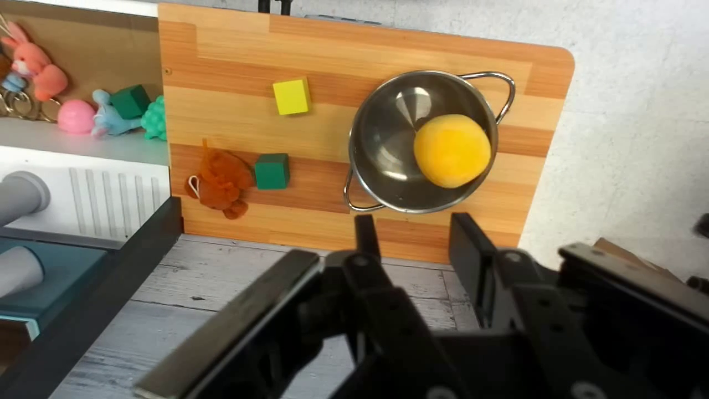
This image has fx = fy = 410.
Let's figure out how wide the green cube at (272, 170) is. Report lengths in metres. 0.034
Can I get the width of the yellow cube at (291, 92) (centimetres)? 3.2
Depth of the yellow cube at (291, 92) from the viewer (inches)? 14.7
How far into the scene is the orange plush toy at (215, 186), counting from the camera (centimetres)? 41.3
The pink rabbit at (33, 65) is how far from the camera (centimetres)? 46.8
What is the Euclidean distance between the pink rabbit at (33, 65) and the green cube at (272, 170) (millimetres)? 318
